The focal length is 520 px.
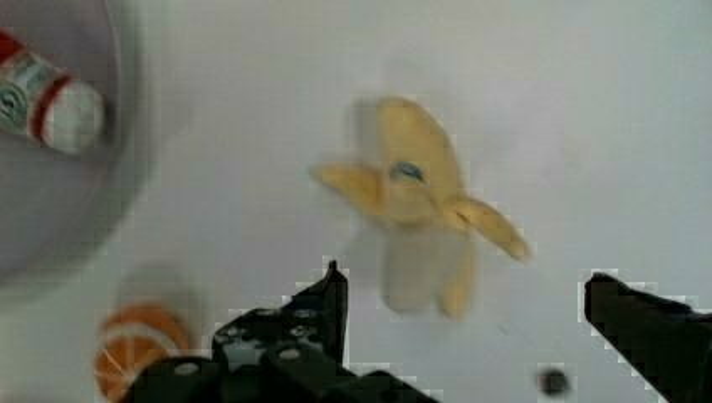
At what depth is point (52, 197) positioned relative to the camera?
29.7 cm

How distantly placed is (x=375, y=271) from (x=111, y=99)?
0.181 meters

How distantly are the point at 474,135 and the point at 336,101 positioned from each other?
0.079 metres

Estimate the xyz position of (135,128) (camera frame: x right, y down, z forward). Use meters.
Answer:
(-0.132, -0.040, 0.301)

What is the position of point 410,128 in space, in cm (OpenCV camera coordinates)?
(2.5, -3.6, 27.2)

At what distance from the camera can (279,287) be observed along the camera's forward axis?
0.928 ft

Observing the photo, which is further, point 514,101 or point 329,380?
point 514,101

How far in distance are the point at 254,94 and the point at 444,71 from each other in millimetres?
108

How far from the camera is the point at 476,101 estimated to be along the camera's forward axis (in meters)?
0.285

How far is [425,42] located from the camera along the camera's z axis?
0.288 metres

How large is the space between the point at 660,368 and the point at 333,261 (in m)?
0.175

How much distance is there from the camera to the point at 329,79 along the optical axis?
0.294m

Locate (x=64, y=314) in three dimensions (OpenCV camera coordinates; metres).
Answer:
(-0.166, 0.065, 0.290)

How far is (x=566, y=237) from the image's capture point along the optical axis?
27.3cm

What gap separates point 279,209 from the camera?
291 millimetres

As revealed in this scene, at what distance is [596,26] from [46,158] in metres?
0.315

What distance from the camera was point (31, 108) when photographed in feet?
0.860

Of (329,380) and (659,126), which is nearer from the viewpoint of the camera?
(329,380)

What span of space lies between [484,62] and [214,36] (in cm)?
15.4

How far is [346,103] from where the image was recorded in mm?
292

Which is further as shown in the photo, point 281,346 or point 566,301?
point 566,301
